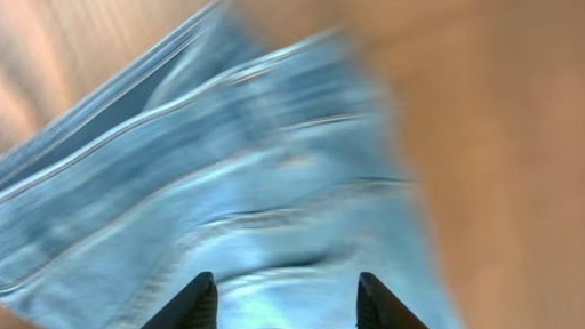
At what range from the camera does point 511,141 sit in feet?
1.07

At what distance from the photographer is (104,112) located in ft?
0.63

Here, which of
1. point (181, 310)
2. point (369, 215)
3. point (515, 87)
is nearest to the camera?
point (181, 310)

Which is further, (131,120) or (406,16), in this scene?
(406,16)

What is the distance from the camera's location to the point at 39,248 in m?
0.19

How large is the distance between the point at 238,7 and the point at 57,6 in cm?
8.9

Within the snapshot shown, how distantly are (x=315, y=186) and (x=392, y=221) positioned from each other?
78 mm

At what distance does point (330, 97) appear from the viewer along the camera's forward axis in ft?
0.80

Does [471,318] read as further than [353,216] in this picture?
Yes

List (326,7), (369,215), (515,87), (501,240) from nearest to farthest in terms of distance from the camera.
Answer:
(326,7) < (369,215) < (515,87) < (501,240)

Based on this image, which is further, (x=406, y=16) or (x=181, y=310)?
(x=406, y=16)

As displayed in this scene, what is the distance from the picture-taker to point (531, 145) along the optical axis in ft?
1.12

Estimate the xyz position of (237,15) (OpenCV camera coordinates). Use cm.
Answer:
(-3.1, -8.4, 20.7)

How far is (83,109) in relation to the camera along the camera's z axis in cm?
18.7

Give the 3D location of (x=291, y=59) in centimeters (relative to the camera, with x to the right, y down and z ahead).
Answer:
(0.0, -6.4, 22.6)

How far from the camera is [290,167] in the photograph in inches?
9.59

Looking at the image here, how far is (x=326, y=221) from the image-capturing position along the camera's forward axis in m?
0.27

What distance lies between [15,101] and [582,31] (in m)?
0.43

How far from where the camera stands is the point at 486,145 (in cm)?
31.5

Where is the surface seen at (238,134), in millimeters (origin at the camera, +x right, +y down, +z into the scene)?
(-33, -18, 224)

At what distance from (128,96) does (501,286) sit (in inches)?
14.96

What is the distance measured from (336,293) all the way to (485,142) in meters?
0.18

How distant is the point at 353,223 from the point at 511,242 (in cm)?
19.2
